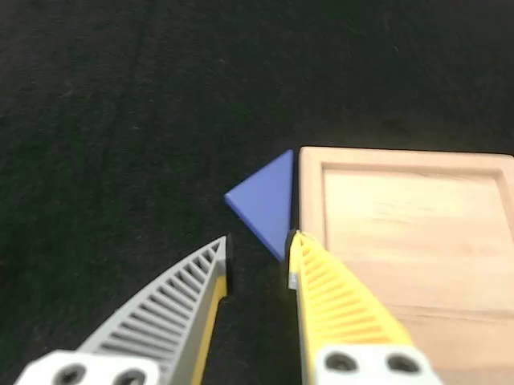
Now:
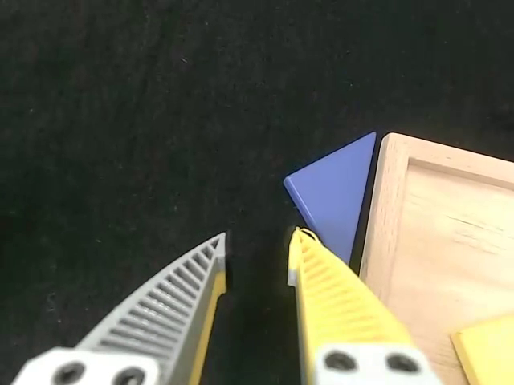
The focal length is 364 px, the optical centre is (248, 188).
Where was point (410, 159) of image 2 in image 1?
[323, 163]
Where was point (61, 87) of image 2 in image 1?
[38, 165]
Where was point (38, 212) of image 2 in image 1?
[24, 261]
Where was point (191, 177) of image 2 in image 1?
[150, 211]
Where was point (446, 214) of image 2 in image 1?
[363, 201]
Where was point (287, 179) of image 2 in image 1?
[228, 197]
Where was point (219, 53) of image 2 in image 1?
[162, 118]
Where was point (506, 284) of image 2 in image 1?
[429, 245]
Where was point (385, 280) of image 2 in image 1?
hidden
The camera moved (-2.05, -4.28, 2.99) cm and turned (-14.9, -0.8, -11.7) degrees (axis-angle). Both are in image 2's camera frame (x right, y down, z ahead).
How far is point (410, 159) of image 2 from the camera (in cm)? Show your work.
Match in image 1: (323, 163)
Lens distortion: small
Corrected for the turn = (323, 163) rotated by (14.9, 0.8, 11.7) degrees = (346, 82)
Shift in y = 82 - 159 = -77 px
Pixels from centre = 82 - 188 = -106 px
Depth = (focal length · move down - pixels from centre · move ahead) / shift = (364 · (-4.28) - (-106) · 2.99) / (-77) = (-1557.92 - (-316.94)) / (-77) = -1240.98 / (-77) = 16.1 cm
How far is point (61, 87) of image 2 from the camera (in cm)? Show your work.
Match in image 1: (38, 165)
Lens distortion: small
Corrected for the turn = (38, 165) rotated by (14.9, 0.8, 11.7) degrees = (50, 22)
Shift in y = 22 - 87 = -65 px
Pixels from centre = 22 - 188 = -166 px
Depth = (focal length · move down - pixels from centre · move ahead) / shift = (364 · (-4.28) - (-166) · 2.99) / (-65) = (-1557.92 - (-496.34)) / (-65) = -1061.58 / (-65) = 16.3 cm
